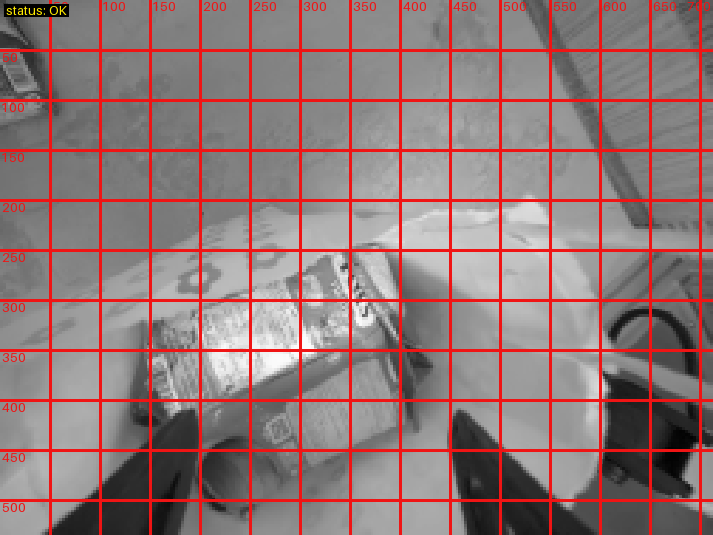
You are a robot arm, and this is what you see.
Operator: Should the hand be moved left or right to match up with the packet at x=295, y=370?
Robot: Left
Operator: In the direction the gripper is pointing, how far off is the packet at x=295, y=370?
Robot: ~64 millimeters
